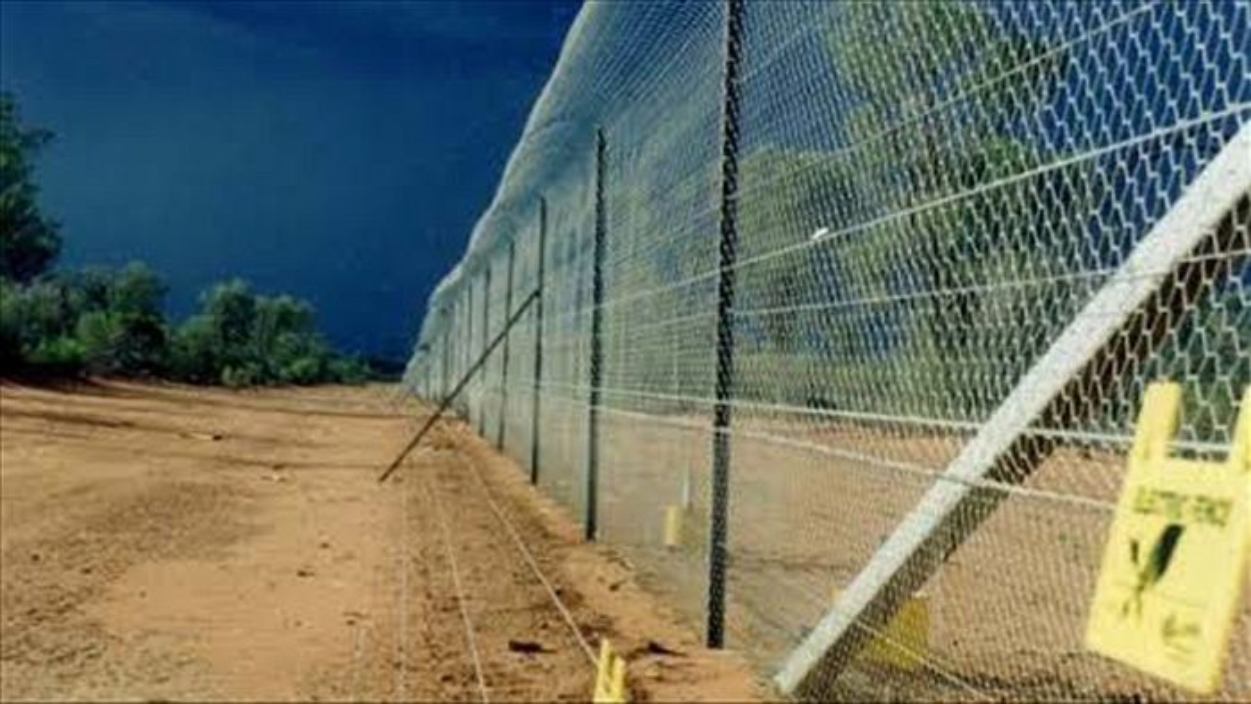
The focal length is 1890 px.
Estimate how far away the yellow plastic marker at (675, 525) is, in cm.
753.1
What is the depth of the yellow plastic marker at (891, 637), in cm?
472.3
